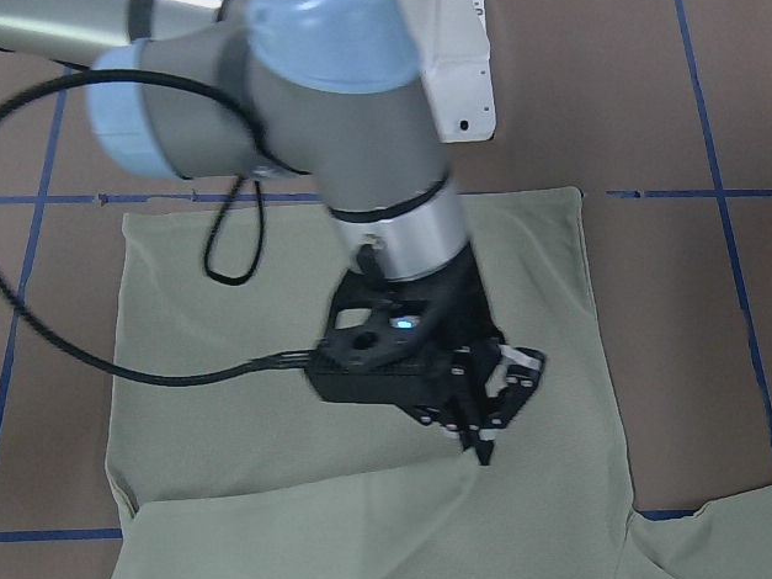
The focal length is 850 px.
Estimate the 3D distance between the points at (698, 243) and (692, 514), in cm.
34.2
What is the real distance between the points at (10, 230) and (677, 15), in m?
0.888
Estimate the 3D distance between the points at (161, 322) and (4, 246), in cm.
21.4
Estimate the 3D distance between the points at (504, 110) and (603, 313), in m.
0.306
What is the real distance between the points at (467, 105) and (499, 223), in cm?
18.0
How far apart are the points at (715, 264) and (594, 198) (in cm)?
16.3
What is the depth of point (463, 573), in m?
0.815
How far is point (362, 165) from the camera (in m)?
0.432
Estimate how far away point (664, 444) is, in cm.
88.3
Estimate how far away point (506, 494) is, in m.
0.851
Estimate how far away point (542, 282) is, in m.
0.951
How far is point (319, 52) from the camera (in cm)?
39.4
